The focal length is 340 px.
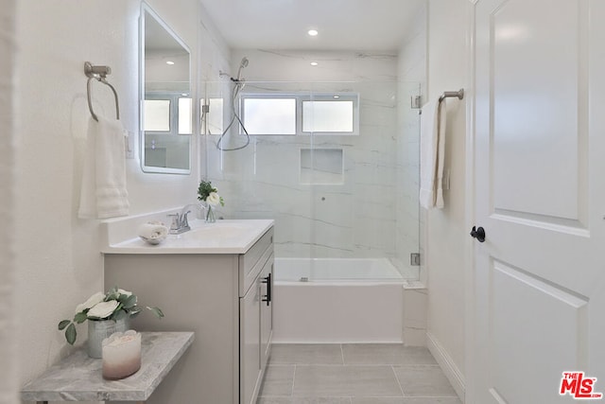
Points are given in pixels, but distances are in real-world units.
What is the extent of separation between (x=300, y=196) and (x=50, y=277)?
2.27m

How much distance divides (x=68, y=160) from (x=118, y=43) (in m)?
0.65

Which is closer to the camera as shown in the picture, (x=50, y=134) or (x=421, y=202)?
(x=50, y=134)

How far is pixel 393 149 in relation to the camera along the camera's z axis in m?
3.21

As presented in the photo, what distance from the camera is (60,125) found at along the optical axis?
1181mm

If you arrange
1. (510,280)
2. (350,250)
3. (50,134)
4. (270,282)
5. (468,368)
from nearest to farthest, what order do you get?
(50,134) < (510,280) < (468,368) < (270,282) < (350,250)

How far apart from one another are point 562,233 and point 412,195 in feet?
6.05

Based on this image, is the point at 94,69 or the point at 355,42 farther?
the point at 355,42

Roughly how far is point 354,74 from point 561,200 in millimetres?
2850

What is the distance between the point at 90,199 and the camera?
1222 mm

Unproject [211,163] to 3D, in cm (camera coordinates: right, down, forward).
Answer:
(-77, -33, 286)

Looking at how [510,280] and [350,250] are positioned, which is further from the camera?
[350,250]

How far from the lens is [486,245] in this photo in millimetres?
1559

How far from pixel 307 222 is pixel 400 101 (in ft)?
4.72

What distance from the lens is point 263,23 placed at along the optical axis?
3002 millimetres

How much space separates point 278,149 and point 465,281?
6.65ft

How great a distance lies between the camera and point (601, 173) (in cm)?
96

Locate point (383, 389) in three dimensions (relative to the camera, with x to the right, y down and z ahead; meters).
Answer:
(0.47, 1.09, 1.97)

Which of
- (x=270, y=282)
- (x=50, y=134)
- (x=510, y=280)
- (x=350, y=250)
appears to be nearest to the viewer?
(x=50, y=134)

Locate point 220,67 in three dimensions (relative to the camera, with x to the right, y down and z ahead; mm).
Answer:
(-766, -1257, 3164)

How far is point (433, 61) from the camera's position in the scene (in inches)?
96.7

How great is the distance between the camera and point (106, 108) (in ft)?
4.77

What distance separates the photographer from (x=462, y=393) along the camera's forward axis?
6.10 ft
